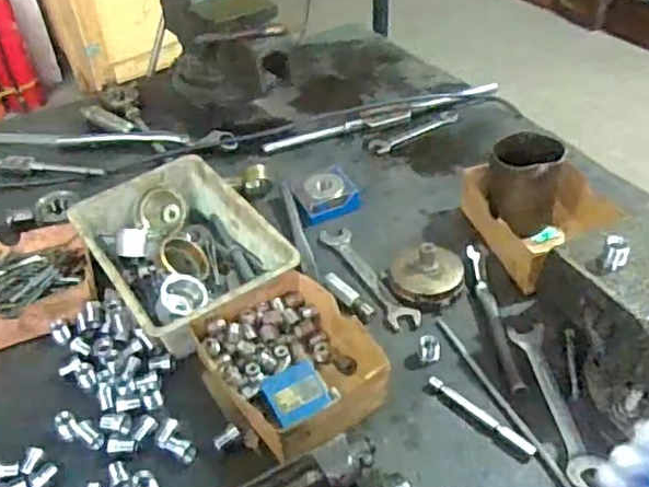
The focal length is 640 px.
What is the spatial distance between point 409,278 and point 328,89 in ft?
1.511

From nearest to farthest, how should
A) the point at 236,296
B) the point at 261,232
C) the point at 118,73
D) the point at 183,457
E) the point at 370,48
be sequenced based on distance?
the point at 183,457 → the point at 236,296 → the point at 261,232 → the point at 370,48 → the point at 118,73

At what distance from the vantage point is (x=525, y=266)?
671mm

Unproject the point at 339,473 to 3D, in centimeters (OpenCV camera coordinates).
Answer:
(0.9, 13.2, 37.0)

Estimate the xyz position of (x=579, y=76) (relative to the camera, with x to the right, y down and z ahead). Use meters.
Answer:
(0.901, -0.594, 2.344)

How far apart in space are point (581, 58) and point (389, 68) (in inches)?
59.63

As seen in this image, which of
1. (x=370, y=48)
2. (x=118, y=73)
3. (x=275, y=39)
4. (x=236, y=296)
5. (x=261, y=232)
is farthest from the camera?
(x=118, y=73)

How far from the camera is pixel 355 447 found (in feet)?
1.245

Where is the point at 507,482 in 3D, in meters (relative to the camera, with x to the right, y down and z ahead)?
(0.150, 0.197, 0.541)

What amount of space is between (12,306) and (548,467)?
543 millimetres

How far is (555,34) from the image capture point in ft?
7.833

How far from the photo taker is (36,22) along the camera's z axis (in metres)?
2.319

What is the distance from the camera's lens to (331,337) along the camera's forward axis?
2.103 ft

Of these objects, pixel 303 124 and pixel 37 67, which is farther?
pixel 37 67

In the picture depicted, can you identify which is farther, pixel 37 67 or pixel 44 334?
pixel 37 67

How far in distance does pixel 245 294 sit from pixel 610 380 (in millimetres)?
340

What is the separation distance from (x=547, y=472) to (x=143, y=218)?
51.3 cm

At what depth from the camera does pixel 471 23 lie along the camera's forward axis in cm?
246.8

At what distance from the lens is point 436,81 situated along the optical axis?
3.458 ft

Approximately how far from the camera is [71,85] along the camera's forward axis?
8.309 feet

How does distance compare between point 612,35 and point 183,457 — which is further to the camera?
point 612,35

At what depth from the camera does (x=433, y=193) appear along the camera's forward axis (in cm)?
86.0

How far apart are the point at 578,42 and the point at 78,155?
1998mm
